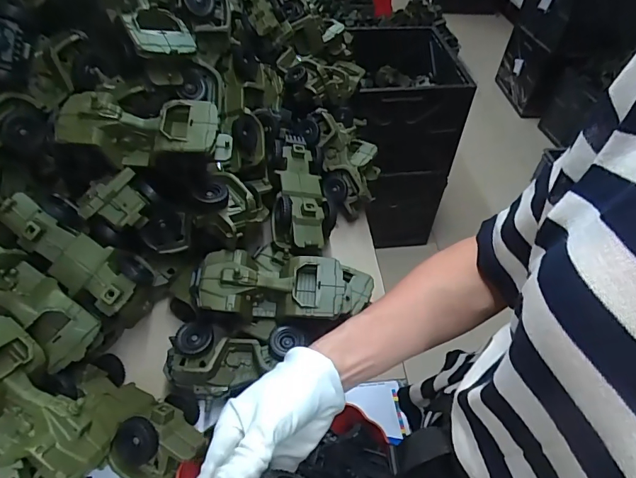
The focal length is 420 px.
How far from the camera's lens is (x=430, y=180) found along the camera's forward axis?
1.425 metres

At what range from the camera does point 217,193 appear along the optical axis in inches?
20.10

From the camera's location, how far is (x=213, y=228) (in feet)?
1.699

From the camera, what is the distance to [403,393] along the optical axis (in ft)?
1.539

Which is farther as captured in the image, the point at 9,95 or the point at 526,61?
the point at 526,61

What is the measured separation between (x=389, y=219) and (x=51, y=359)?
47.28 inches

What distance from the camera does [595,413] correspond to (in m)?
0.178

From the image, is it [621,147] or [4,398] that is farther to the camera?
[4,398]

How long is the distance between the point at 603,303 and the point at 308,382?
199 millimetres

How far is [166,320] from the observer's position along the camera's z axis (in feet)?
1.997

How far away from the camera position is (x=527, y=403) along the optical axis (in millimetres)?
219

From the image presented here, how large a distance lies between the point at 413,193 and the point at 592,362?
1.304 m

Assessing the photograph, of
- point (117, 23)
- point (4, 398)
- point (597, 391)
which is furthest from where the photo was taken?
point (117, 23)

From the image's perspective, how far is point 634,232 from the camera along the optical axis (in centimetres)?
18.3

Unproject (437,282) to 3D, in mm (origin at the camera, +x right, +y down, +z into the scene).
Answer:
(108, 39, 378)

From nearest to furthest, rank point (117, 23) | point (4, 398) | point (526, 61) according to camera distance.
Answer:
1. point (4, 398)
2. point (117, 23)
3. point (526, 61)

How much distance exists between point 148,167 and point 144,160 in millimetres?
26

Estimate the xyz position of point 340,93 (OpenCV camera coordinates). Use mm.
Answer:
(44, -283, 818)

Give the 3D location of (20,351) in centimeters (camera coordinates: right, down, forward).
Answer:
(-29.4, 11.1, 41.4)

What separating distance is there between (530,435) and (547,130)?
2.167m

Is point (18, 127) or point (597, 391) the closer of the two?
point (597, 391)

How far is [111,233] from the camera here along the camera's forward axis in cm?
49.8

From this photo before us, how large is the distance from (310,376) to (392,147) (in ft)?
3.467
